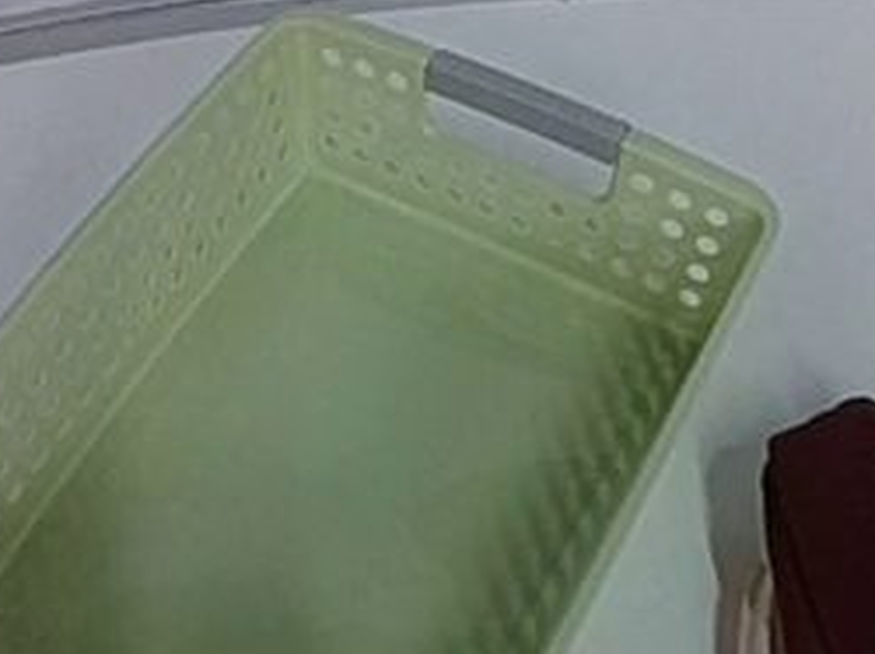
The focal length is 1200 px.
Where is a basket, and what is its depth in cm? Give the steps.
Position in the image: (225, 564)
Endpoints: (15, 307), (581, 606)
Apparent span = sqrt((581 - 15)**2 + (606 - 307)**2) = 640 px
Physical span ~ 21.7 cm
Depth = focal length * physical span / apparent span = 1200 * 21.7 / 640 = 40.7 cm
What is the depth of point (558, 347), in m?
0.464
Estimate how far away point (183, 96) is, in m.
0.508
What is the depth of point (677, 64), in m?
0.550
